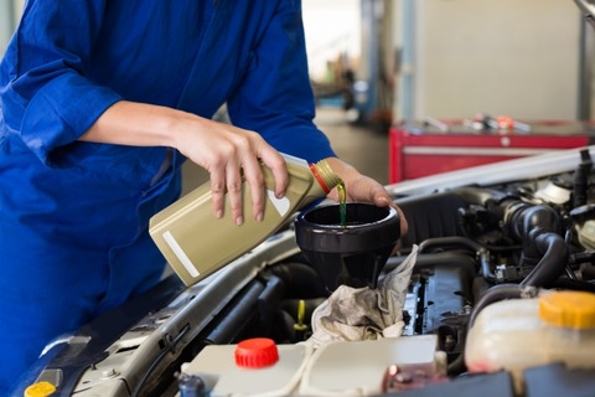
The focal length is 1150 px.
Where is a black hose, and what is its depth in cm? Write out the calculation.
Pixel: (449, 243)
Endpoints: (419, 245), (482, 246)
Size in pixels = sqrt((482 - 419)**2 + (246 - 245)**2) = 63 px
True size ~ 10.4 cm
Distance from the camera = focal length * true size / size in pixels = 1150 * 10.4 / 63 = 189.8 cm
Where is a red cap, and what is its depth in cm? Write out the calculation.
Pixel: (255, 352)
Endpoints: (236, 355), (277, 350)
Size in pixels = sqrt((277 - 236)**2 + (355 - 350)**2) = 41 px
True size ~ 4.6 cm
Distance from the camera = focal length * true size / size in pixels = 1150 * 4.6 / 41 = 129.0 cm
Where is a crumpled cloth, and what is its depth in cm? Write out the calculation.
Pixel: (365, 309)
Endpoints: (306, 343), (417, 256)
Size in pixels = sqrt((417 - 306)**2 + (343 - 256)**2) = 141 px
True size ~ 17.9 cm
Distance from the camera = focal length * true size / size in pixels = 1150 * 17.9 / 141 = 146.0 cm
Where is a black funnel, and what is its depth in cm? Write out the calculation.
Pixel: (348, 242)
Endpoints: (298, 245), (398, 238)
Size in pixels = sqrt((398 - 298)**2 + (245 - 238)**2) = 100 px
True size ~ 12.9 cm
Distance from the camera = focal length * true size / size in pixels = 1150 * 12.9 / 100 = 148.3 cm
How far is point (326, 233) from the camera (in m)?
1.463
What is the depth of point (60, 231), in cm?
179.9
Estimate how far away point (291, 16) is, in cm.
193.4
